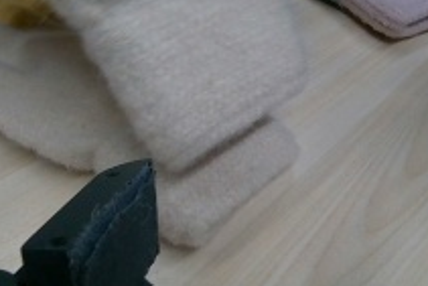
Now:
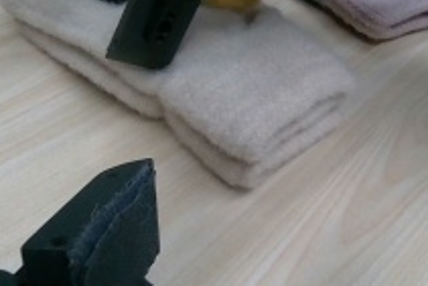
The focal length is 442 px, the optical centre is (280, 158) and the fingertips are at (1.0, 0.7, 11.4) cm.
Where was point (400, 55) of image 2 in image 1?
[417, 53]
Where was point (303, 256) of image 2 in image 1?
[330, 245]
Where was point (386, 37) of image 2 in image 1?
[403, 35]
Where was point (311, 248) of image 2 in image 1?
[337, 237]
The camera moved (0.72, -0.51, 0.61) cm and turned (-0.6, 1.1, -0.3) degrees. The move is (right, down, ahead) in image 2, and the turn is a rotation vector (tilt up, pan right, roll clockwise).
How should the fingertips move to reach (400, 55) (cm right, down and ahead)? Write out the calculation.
Match in image 1: (417, 53)
Lens distortion: small
Without the rotation = (417, 53) rotated by (0.6, -1.1, 0.3) degrees = (409, 49)
Shift in x = 409 - 400 = 9 px, too small to triangulate
Depth: about 27.9 cm
Right of the camera = (x - centre x) * depth / focal length = (400 - 280) * 27.9 / 442 = 7.6 cm
Down from the camera = (y - centre y) * depth / focal length = (55 - 158) * 27.9 / 442 = -6.5 cm
From the fingertips = (right, down, depth) - fingertips = (7.6, -6.5, 27.9) - (1.0, 0.7, 11.4) = (6.6, -7.2, 16.5) cm
Is that point where the fingertips would close? no
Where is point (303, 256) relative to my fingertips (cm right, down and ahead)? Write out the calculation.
Match in image 1: (330, 245)
Lens distortion: small
Without the rotation = (330, 245) rotated by (0.6, -1.1, 0.3) degrees = (321, 240)
Shift in x = 321 - 303 = 18 px
Pixels from centre = 321 - 280 = 41 px
Depth = (focal length * move right - pixels from centre * move ahead) / shift = (442 * 0.72 - 41 * 0.61) / 18 = (318.24 - 25.01) / 18 = 293.23 / 18 = 16.3 cm
Right of the camera = (x - centre x) * depth / focal length = (303 - 280) * 16.3 / 442 = 0.8 cm
Down from the camera = (y - centre y) * depth / focal length = (256 - 158) * 16.3 / 442 = 3.6 cm
From the fingertips = (right, down, depth) - fingertips = (0.8, 3.6, 16.3) - (1.0, 0.7, 11.4) = (-0.2, 2.9, 4.9) cm
Is that point where the fingertips would close? no
